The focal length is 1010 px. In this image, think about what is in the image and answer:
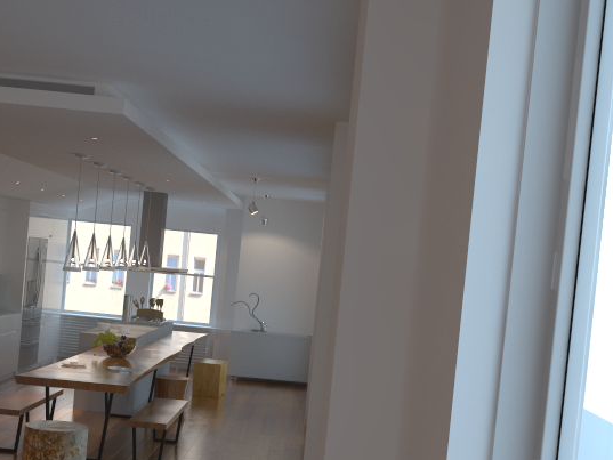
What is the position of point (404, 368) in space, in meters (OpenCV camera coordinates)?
(0.17, 0.24, 1.77)

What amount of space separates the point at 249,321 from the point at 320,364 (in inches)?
342

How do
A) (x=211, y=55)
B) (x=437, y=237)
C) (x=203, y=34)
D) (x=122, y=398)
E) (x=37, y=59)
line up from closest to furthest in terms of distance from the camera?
(x=437, y=237) → (x=203, y=34) → (x=211, y=55) → (x=37, y=59) → (x=122, y=398)

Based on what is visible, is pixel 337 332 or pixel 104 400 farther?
pixel 104 400

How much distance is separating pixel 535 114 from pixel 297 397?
1248 cm

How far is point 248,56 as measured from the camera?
15.5 ft

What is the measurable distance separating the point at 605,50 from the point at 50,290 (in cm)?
1401

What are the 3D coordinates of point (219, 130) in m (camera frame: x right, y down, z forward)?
(-0.64, -0.73, 7.59)

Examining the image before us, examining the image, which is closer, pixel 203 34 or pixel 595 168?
pixel 595 168

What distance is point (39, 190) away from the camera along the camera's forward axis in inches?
486

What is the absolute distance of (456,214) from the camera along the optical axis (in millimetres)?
1310

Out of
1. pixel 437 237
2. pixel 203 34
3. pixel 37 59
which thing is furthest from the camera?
pixel 37 59

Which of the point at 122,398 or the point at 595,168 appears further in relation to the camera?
the point at 122,398

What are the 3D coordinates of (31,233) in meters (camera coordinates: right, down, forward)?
(-3.61, 0.05, 13.38)

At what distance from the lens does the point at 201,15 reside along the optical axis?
159 inches

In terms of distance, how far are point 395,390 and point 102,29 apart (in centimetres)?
310

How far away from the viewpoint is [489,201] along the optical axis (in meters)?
1.17

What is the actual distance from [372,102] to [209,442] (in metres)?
8.17

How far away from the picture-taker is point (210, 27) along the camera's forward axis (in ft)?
13.9

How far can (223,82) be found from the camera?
551cm

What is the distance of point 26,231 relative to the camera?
43.1 ft

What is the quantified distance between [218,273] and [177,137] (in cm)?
753

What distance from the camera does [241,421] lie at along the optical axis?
36.0 feet
